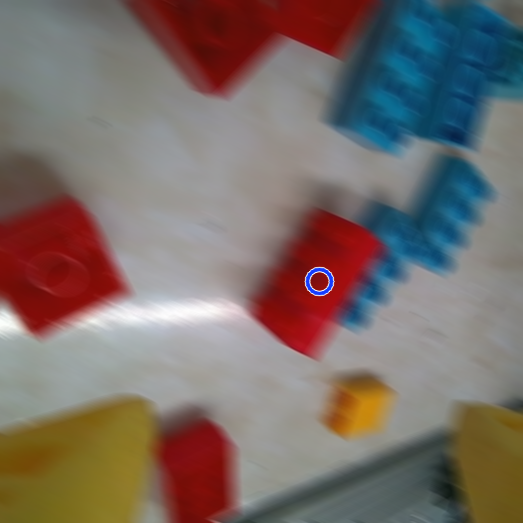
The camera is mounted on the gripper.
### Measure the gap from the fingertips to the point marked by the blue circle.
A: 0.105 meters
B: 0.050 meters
A

